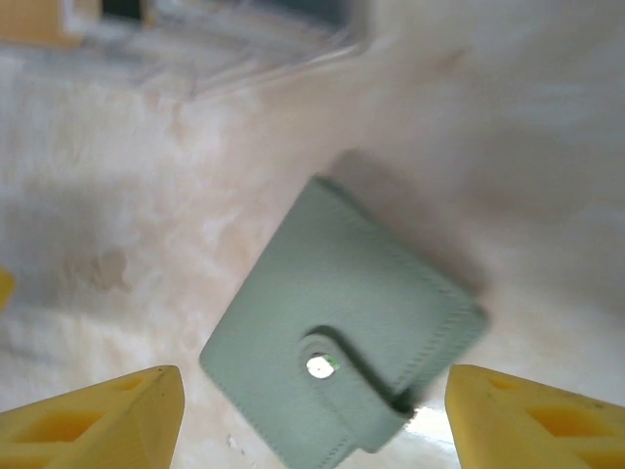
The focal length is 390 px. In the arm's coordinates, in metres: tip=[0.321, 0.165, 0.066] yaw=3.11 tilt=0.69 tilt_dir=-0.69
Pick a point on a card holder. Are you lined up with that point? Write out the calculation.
Card holder: at (343, 322)
Going straight down, the gripper lands at: (386, 336)
Error right in the picture ≈ -0.016 m
Error up in the picture ≈ 0.002 m
Picture right, in the arm's axes = (cos(yaw), sin(yaw)) = (cos(3.11), sin(3.11)) = (-1.000, 0.032)
Picture up, in the arm's axes = (-sin(yaw), cos(yaw)) = (-0.032, -1.000)
Move = error right × picture right + error up × picture up = -0.016 × (-1.000, 0.032) + 0.002 × (-0.032, -1.000) = (0.016, -0.003) m
New position = tip + move = (0.321, 0.165) + (0.016, -0.003) = (0.337, 0.162) m
Length of the move = √(0.016² + (-0.003)²) = 0.016 m
Lined up (within 0.02 m)? 0.016 < 0.02, so yes
